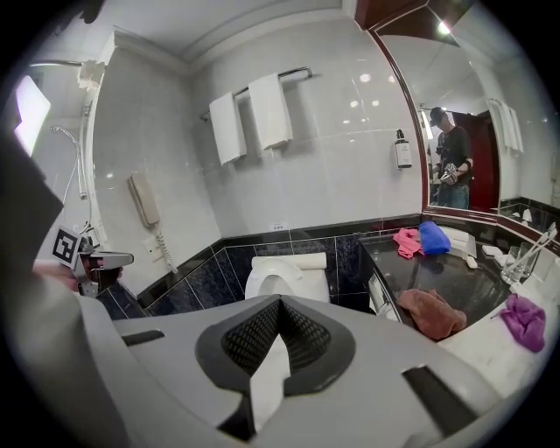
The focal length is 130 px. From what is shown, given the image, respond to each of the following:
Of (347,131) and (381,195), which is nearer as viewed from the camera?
(347,131)

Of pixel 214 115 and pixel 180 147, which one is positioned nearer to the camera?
pixel 214 115

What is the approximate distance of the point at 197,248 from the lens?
639 mm

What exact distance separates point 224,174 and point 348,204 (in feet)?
2.18

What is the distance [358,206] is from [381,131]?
0.36m

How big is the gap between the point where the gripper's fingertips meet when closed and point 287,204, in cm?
56.3

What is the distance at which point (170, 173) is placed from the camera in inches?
20.05

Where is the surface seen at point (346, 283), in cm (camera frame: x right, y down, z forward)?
(38.9, 33.6, 70.2)

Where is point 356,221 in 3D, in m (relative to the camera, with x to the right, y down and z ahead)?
(0.360, -0.026, 0.583)

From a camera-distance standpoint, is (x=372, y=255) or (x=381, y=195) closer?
(x=372, y=255)

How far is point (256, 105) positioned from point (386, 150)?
597 mm

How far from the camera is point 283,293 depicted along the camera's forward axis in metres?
0.56

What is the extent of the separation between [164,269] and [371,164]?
39.72 inches

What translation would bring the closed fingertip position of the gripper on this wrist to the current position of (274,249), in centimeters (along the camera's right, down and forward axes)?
(-3.2, 7.7, 64.2)

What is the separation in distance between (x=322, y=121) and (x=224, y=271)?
0.99m

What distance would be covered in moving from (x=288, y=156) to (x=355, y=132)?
12.62 inches

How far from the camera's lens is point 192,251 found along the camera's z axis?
0.60 m

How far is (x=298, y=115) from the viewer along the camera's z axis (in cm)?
49.0

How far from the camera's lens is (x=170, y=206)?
20.08 inches

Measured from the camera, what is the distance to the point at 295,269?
1.656ft

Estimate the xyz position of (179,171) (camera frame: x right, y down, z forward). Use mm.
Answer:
(-529, -294, 562)

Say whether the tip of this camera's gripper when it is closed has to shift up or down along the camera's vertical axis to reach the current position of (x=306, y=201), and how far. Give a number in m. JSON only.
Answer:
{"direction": "up", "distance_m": 0.174}

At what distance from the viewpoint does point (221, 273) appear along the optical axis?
2.558 feet

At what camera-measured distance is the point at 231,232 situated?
0.79 m

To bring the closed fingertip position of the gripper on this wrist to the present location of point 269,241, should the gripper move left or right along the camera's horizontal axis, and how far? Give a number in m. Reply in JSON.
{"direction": "left", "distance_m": 0.056}
